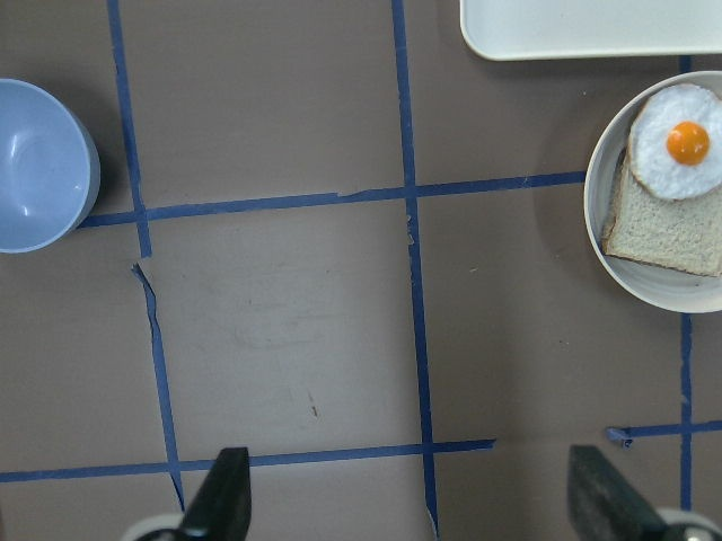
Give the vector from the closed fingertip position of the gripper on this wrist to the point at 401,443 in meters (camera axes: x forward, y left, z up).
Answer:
(0.329, -0.022, -0.102)

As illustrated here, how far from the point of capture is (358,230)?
1.522ft

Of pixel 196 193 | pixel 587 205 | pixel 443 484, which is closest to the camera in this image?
pixel 587 205

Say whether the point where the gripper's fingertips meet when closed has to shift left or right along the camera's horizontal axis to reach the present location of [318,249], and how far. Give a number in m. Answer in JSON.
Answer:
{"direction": "left", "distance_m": 0.053}

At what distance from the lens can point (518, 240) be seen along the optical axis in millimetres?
463

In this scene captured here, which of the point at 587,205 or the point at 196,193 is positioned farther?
the point at 196,193

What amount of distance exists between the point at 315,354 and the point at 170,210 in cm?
18.2

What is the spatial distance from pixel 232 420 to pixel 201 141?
0.839 feet

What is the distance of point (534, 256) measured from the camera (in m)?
0.47

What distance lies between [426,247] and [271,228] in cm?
13.9

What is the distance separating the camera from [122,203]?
463 mm

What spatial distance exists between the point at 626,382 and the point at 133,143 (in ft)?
1.61

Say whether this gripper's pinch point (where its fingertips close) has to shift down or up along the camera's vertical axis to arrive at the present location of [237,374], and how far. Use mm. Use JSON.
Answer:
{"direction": "down", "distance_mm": 37}

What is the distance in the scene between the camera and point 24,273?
1.548ft

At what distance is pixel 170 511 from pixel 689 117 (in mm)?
577

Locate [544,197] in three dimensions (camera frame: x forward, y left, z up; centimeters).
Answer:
(45.8, -15.8, 6.6)

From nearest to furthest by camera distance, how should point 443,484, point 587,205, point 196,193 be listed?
point 587,205 < point 196,193 < point 443,484

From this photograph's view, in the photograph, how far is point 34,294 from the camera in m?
0.47

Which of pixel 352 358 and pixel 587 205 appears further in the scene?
pixel 352 358

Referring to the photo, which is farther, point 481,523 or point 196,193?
point 481,523

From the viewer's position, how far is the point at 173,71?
17.63 inches

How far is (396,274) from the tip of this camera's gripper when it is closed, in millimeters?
314

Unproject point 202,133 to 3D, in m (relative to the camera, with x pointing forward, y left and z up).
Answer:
(0.454, 0.140, 0.121)

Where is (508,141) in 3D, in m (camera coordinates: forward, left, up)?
(0.452, -0.125, 0.114)

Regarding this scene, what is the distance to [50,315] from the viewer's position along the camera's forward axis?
1.564 ft

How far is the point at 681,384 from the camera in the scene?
0.48 metres

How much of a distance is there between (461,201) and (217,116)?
0.738ft
